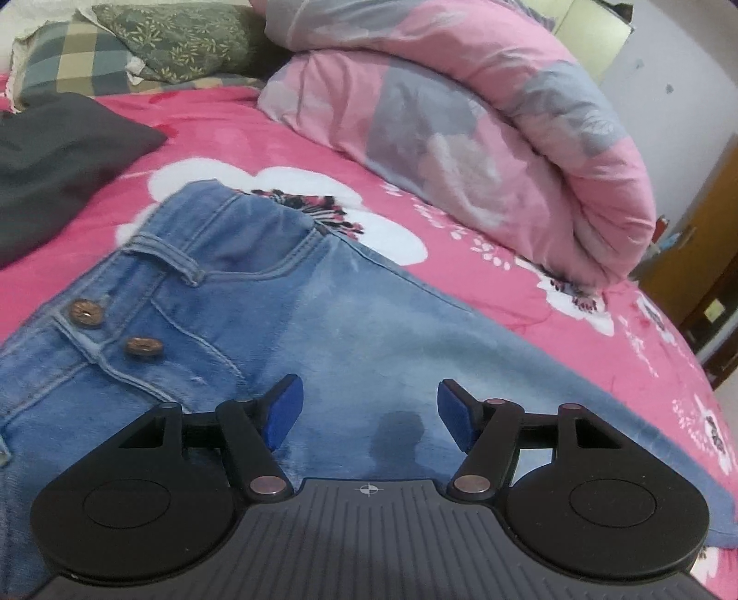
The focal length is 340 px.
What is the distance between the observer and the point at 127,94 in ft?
0.980

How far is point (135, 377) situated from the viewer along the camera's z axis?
0.367 ft

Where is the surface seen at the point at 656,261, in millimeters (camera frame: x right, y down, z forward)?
(1756, -262, 1571)

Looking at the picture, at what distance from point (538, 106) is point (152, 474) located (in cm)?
48.9

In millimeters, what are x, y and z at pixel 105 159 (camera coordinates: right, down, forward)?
(-199, -108, 185)

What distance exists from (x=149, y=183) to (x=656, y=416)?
62.5 centimetres

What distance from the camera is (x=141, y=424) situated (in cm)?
7.5

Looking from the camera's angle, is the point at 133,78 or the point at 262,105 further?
the point at 262,105

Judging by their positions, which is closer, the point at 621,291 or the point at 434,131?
the point at 434,131

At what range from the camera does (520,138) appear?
0.401 m

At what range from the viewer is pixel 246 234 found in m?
0.196

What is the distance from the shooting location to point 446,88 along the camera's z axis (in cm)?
38.5

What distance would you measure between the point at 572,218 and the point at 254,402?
1.661 feet

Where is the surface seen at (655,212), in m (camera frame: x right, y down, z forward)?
(0.419, -0.135, 0.365)

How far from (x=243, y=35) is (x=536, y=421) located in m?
0.669

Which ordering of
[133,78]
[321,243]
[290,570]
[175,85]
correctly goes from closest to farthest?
1. [290,570]
2. [321,243]
3. [133,78]
4. [175,85]

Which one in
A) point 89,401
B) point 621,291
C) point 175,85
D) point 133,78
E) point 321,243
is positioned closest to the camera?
point 89,401

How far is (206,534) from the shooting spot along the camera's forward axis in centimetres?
4.6

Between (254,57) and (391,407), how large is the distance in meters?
0.619

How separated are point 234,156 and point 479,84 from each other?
0.321 m

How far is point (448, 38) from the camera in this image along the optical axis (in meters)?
0.342

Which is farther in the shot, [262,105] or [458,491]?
[262,105]

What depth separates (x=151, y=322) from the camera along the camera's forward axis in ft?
0.449
